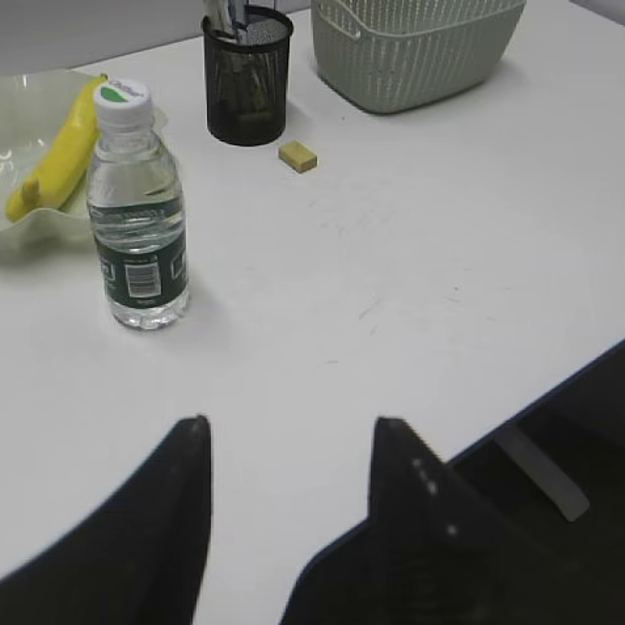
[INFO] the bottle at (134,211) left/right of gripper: Left
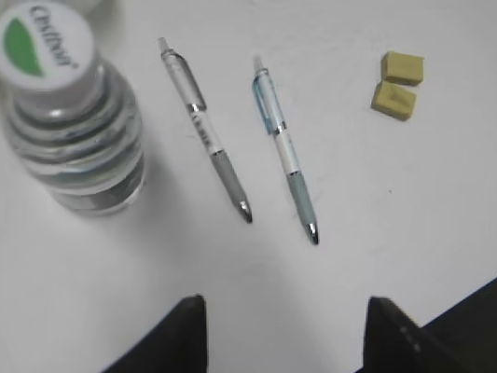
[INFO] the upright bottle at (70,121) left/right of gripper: Left
